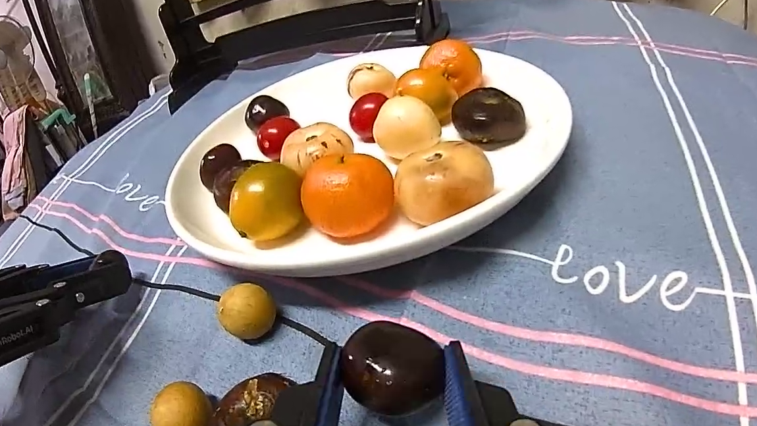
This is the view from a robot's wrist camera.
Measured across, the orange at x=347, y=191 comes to 4.3 cm.
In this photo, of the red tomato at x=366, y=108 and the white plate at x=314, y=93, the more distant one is the white plate.
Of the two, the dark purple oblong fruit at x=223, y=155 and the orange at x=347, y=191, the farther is the dark purple oblong fruit.
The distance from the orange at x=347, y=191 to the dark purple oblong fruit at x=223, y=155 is 11.5 cm.
